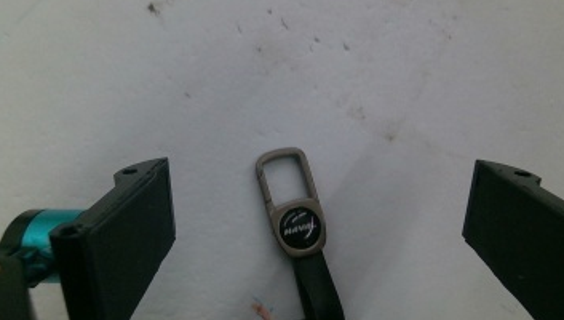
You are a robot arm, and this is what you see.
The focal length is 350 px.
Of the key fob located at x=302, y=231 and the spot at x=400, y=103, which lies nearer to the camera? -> the key fob located at x=302, y=231
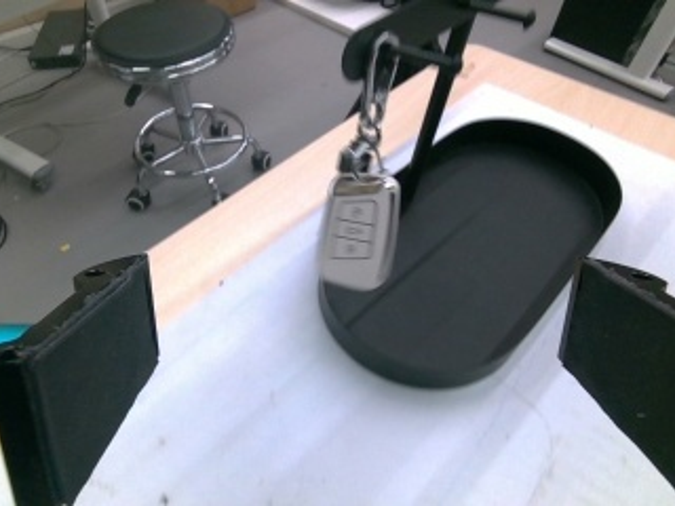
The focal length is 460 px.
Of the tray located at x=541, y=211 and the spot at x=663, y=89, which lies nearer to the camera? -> the tray located at x=541, y=211
